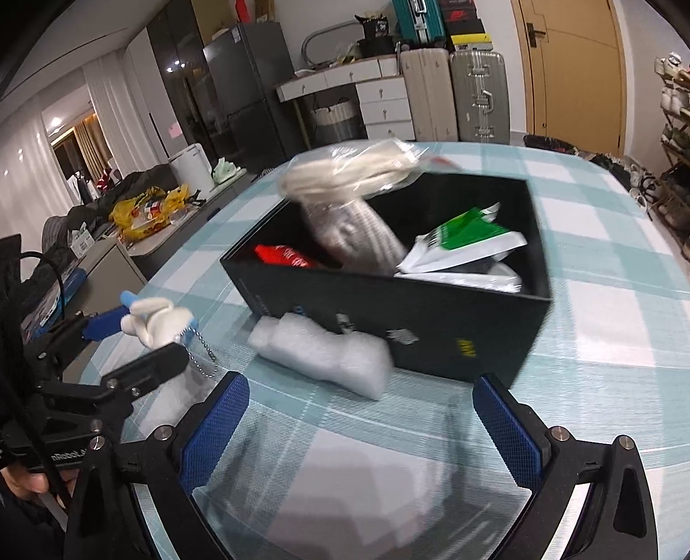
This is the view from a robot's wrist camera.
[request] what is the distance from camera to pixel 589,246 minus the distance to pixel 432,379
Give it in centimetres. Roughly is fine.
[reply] 4 cm
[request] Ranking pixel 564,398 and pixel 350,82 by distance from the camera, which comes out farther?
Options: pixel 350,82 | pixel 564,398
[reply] pixel 350,82
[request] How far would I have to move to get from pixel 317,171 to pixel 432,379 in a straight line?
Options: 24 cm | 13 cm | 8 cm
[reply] 13 cm
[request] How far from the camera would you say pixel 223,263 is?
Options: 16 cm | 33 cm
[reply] 16 cm
